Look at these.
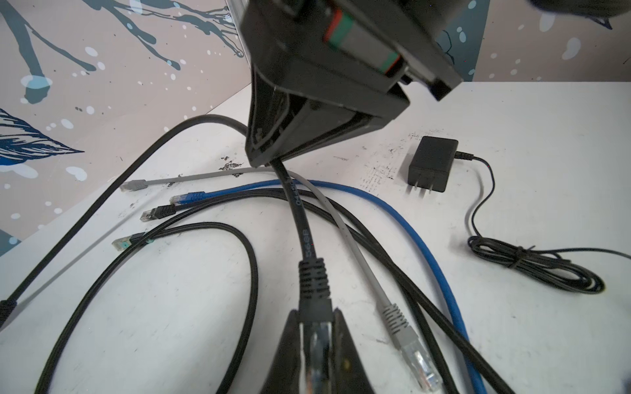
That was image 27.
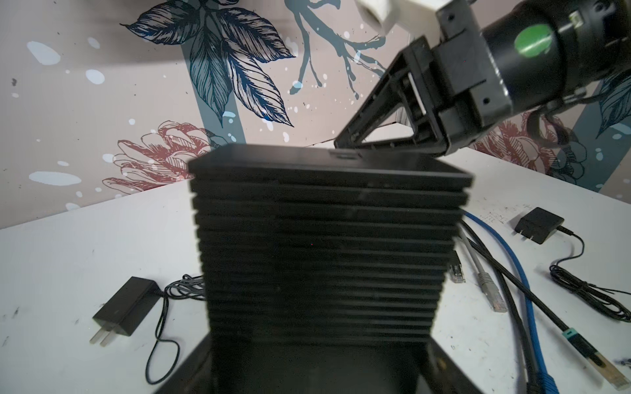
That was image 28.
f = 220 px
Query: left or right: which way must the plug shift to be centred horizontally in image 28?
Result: right
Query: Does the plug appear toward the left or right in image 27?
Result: right
